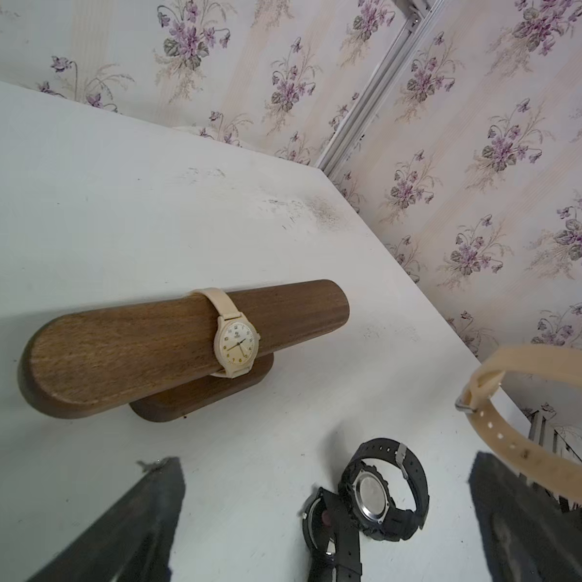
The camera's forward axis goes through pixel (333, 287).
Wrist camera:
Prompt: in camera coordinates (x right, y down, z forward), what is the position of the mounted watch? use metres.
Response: (-0.062, 0.035, 0.218)

